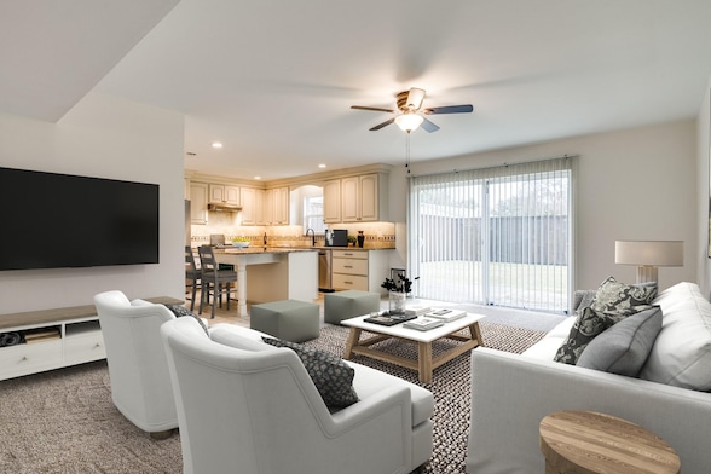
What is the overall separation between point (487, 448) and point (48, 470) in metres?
2.08

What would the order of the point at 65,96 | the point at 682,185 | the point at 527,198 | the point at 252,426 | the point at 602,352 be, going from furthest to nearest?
the point at 527,198 → the point at 682,185 → the point at 65,96 → the point at 602,352 → the point at 252,426

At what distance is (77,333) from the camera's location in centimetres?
296

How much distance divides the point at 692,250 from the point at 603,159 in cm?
144

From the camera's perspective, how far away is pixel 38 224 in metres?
2.93

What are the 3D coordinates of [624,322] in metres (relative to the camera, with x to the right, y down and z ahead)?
(1.14, 0.36, 1.64)

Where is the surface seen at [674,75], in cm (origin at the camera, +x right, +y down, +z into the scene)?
(258, -131, 315)

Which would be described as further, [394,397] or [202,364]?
[394,397]

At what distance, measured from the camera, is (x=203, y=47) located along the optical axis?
254 cm

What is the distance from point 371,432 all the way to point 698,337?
48.3 inches

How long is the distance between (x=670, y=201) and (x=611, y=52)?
2.79 metres

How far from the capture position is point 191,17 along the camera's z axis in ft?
7.18

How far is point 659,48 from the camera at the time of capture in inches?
106

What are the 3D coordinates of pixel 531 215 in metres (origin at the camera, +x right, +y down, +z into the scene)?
(2.54, -0.31, 5.55)

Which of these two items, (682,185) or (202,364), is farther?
(682,185)

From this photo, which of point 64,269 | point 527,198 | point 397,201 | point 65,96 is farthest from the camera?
point 397,201

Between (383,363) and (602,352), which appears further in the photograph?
(383,363)

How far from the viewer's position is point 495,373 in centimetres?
168

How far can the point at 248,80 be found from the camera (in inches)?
122

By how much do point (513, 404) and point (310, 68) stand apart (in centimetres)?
259

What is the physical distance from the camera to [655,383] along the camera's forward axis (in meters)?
1.41

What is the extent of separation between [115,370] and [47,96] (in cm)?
193

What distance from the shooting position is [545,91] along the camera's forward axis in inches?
136
